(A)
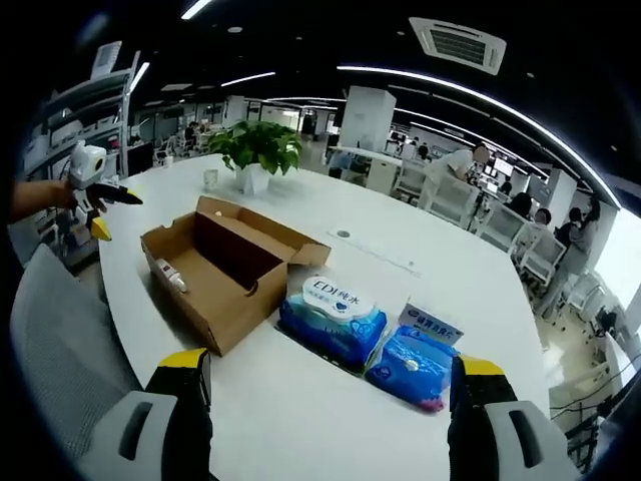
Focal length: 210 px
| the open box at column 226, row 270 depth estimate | 15.5 inches |
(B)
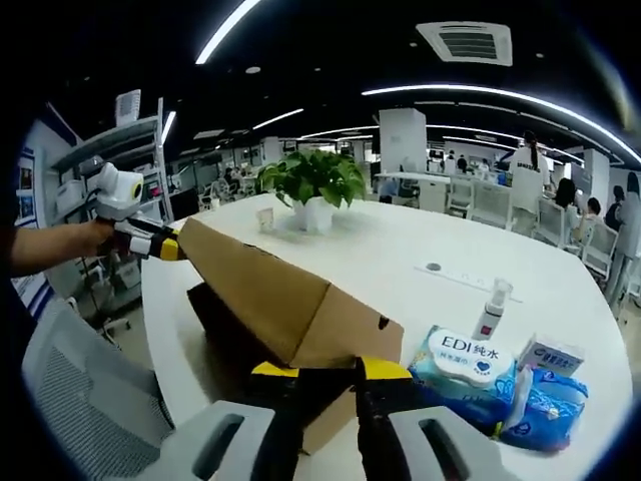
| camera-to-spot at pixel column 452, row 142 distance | 198.5 inches |
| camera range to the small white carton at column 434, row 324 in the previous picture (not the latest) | 12.2 inches |
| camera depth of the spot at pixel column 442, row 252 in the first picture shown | 25.4 inches |
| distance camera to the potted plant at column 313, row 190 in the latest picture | 24.4 inches |
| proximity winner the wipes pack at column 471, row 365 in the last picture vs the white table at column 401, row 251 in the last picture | the wipes pack |
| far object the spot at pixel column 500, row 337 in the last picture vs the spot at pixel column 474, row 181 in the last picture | the spot at pixel column 474, row 181 in the last picture |
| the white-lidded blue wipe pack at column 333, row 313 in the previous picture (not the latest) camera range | 10.8 inches |
